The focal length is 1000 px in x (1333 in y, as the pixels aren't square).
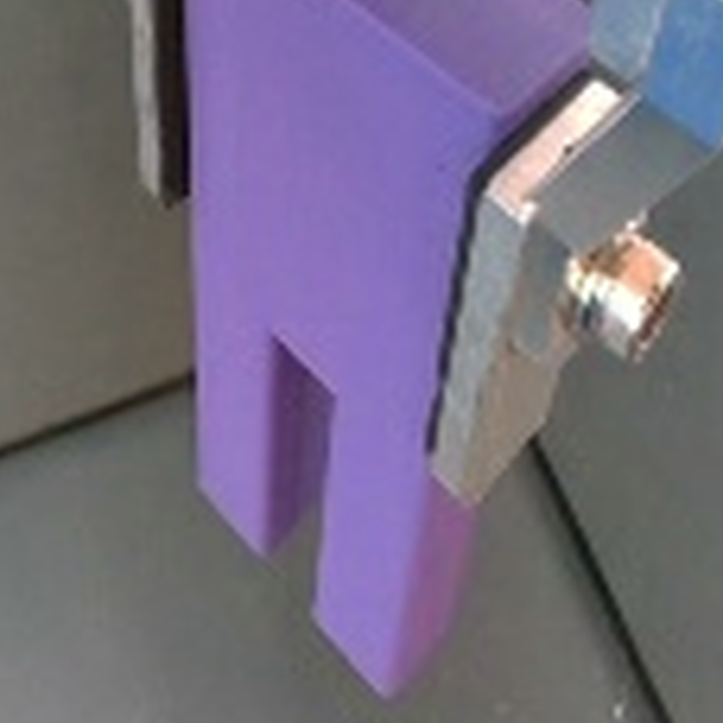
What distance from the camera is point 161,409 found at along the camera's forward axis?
34.3 centimetres

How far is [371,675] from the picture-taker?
0.187m

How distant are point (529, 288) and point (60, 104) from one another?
0.236 metres

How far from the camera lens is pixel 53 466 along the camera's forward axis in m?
0.327

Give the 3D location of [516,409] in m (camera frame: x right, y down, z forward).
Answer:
(0.020, 0.005, 0.133)

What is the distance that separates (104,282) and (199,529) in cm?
6.9

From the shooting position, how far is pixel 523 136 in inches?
4.65

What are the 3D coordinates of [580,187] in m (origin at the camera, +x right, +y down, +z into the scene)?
(0.022, -0.013, 0.106)

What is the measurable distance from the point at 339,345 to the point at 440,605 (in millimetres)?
50

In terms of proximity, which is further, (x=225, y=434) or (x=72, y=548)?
(x=72, y=548)

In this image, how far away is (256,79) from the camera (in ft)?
0.462

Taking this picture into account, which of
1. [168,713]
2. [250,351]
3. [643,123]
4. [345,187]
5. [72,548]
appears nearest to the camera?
[643,123]

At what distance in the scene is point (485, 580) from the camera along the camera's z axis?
330 millimetres

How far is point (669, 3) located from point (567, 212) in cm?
1.7

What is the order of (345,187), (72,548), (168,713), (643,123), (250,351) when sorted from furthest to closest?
1. (72,548)
2. (168,713)
3. (250,351)
4. (345,187)
5. (643,123)

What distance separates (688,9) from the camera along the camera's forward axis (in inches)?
3.82

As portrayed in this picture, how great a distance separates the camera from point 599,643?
0.325 m

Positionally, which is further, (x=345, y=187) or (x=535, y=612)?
(x=535, y=612)

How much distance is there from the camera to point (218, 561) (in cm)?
32.0

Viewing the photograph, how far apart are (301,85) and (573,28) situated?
0.115ft

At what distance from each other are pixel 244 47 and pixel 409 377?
0.041 meters

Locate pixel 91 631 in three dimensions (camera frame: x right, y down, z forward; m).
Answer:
(-0.085, 0.064, 0.302)
